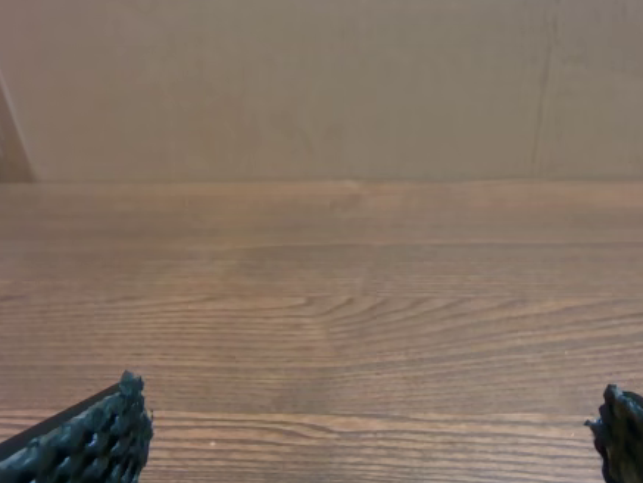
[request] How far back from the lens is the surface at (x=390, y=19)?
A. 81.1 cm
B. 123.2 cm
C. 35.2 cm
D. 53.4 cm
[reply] D. 53.4 cm
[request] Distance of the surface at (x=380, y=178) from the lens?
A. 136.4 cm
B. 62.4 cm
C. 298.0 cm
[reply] B. 62.4 cm
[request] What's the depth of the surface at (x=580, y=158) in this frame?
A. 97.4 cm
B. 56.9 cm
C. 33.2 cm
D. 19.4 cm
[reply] B. 56.9 cm
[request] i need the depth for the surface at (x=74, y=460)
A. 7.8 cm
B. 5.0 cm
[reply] A. 7.8 cm
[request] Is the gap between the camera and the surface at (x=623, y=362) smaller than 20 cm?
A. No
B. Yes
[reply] A. No
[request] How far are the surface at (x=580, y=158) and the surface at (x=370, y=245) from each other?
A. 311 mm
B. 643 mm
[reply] A. 311 mm
